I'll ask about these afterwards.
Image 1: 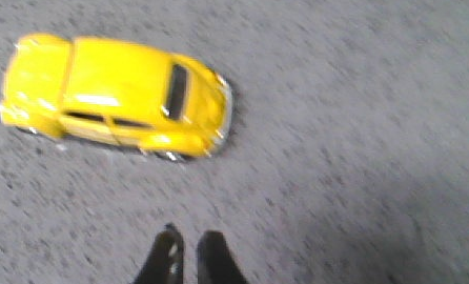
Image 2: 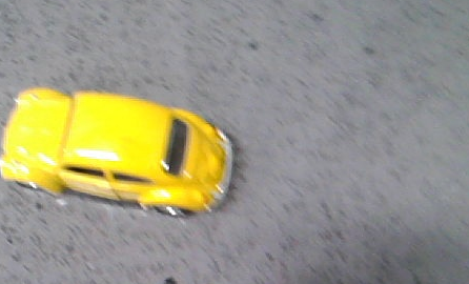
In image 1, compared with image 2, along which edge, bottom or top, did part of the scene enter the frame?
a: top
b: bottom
b
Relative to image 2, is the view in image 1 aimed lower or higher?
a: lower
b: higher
a
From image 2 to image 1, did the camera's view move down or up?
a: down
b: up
a
